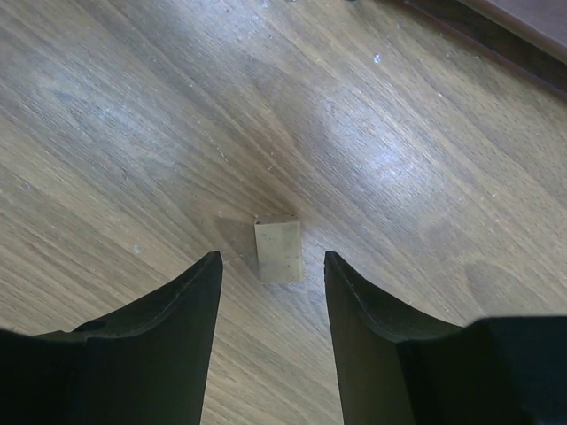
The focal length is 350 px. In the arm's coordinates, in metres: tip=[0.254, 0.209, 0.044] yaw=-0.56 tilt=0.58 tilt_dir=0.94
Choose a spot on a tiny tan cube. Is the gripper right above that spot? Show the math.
Tiny tan cube: pixel (278, 234)
Going straight down, the gripper lands at: (271, 243)
Error right in the image ≈ 0.003 m
Error up in the image ≈ 0.004 m
Image right, in the arm's axes = (cos(yaw), sin(yaw)) = (cos(-0.56), sin(-0.56)) = (0.847, -0.531)
Image up, in the arm's axes = (-sin(yaw), cos(yaw)) = (0.531, 0.847)
Move = error right · image right + error up · image up = 0.003 · (0.847, -0.531) + 0.004 · (0.531, 0.847) = (0.005, 0.002) m
Goal = tip + move = (0.254, 0.209) + (0.005, 0.002) = (0.259, 0.211) m
Distance to move = √(0.005² + 0.002²) = 0.005 m
Lined up (within 0.02 m)? 0.005 < 0.02, so yes
